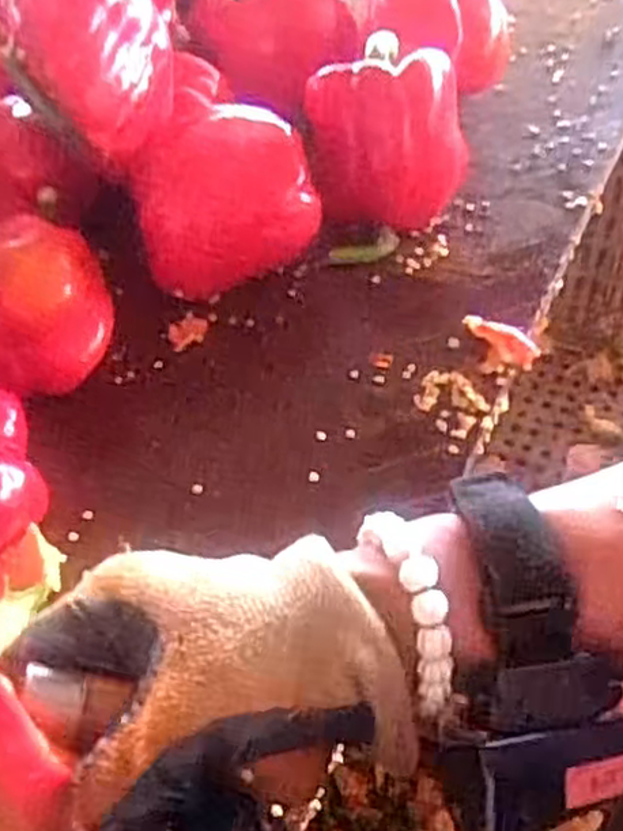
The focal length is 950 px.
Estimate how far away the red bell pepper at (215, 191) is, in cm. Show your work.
Endpoints: (217, 104), (217, 298)
Actual span: about 10.8 cm
Span in the image = 298 - 104 = 194 px
Depth = focal length * actual span / span in the image = 950 * 10.8 / 194 = 52.9 cm
